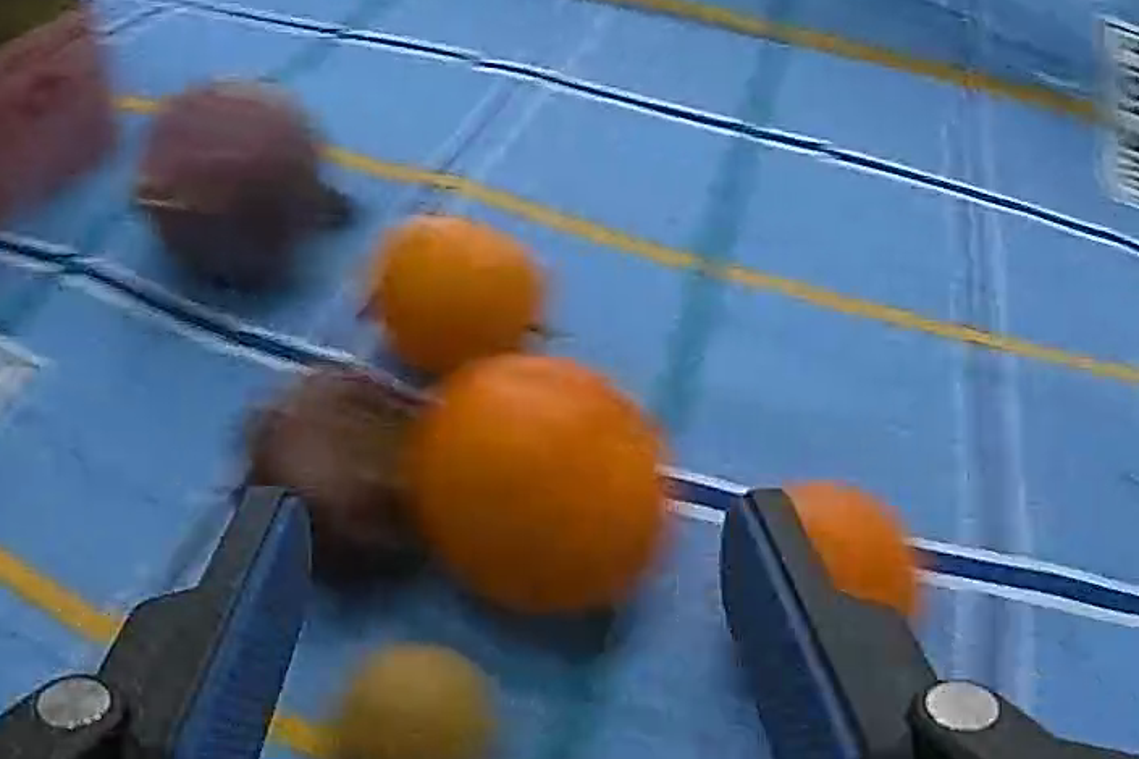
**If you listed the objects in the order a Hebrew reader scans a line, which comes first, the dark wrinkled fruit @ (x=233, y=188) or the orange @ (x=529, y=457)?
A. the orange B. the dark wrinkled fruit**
A

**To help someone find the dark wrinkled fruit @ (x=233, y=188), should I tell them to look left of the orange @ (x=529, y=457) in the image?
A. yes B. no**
A

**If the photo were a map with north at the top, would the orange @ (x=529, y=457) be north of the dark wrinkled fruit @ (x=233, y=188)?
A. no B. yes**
A

